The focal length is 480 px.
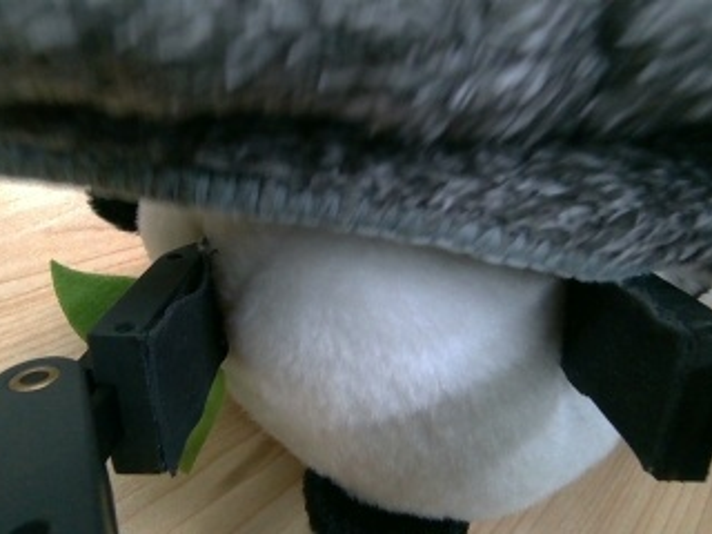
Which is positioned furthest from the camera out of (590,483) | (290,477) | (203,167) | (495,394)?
(590,483)

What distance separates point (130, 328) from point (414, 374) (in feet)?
0.14

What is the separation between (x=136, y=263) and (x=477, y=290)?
0.433ft

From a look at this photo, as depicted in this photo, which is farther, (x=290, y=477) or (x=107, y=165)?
(x=290, y=477)

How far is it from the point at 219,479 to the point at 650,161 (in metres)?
0.13

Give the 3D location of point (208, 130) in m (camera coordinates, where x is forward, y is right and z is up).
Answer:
(0.062, -0.019, 0.018)

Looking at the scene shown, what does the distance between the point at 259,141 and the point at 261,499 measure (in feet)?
0.37

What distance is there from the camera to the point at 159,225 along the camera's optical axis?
0.322ft

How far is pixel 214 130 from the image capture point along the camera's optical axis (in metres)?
0.06

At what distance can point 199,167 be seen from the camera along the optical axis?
0.06m

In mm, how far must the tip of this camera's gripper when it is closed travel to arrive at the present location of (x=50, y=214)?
130

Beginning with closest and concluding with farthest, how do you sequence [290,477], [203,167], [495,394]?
[203,167] → [495,394] → [290,477]

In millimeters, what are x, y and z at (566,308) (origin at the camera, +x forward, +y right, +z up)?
(87, 37, -7)

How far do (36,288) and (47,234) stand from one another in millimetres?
22

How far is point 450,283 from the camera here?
0.08 metres

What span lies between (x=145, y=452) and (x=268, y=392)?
0.076 feet

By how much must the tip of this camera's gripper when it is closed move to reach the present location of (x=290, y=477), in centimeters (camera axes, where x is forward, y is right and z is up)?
(3.0, -2.5, -6.0)

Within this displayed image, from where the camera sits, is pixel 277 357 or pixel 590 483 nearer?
pixel 277 357

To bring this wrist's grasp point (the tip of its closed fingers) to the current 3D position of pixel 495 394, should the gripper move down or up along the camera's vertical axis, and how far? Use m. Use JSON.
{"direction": "down", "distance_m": 0.020}

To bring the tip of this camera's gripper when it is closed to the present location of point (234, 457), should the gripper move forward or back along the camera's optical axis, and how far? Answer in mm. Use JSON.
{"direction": "forward", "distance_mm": 29}

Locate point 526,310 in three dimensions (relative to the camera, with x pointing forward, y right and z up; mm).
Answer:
(83, 29, -7)

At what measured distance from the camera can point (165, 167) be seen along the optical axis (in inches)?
2.50

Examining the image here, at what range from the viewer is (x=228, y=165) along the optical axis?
2.49 inches

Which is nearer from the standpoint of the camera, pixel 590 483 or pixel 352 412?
pixel 352 412

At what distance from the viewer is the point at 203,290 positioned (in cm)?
8.3

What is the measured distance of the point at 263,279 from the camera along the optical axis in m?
0.08

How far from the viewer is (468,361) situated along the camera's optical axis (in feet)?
0.26
